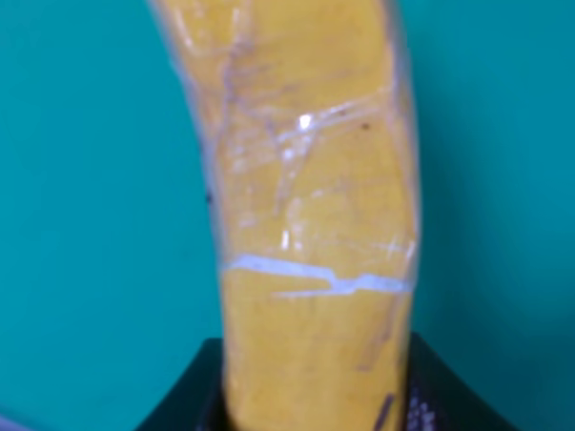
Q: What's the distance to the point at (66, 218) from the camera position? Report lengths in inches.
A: Roughly 10.9 inches from the viewpoint.
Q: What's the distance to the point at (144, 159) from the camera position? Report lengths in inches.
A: Roughly 10.6 inches from the viewpoint.
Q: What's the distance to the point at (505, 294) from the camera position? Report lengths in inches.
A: Roughly 11.2 inches from the viewpoint.
